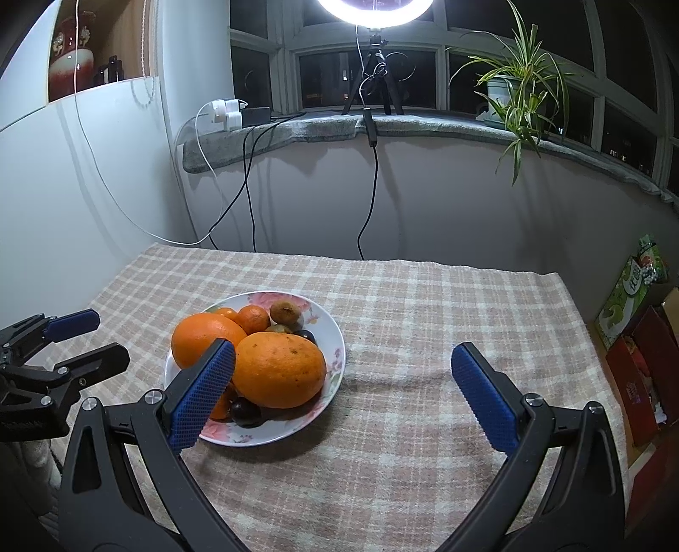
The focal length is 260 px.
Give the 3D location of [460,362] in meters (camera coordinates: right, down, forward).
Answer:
(0.051, 0.040, 0.099)

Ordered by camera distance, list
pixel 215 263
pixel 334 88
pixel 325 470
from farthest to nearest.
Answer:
pixel 334 88
pixel 215 263
pixel 325 470

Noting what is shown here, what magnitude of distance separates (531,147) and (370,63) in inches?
13.66

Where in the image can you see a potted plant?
[508, 97]

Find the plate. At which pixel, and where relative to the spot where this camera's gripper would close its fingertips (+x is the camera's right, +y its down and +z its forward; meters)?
(326, 339), offset (-0.015, 0.029, 0.108)

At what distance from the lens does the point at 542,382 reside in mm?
188

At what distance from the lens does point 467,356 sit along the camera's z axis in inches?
3.70

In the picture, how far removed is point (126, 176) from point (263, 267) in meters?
0.392

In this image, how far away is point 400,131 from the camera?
391 millimetres

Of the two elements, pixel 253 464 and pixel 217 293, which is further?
pixel 217 293

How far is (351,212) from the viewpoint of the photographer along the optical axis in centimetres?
50.9

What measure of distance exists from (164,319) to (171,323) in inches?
0.80

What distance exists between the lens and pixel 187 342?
0.185 meters

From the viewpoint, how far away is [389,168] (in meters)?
0.441

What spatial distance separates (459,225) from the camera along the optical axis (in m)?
0.469

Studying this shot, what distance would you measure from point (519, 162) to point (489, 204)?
0.171m

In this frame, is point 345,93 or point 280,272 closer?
point 280,272

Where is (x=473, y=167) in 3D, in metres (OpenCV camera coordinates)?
(0.234, -0.177, 0.397)

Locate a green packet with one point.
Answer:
(633, 292)

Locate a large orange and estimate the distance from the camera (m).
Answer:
(279, 368), 0.160 m

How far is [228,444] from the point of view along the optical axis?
5.60 inches
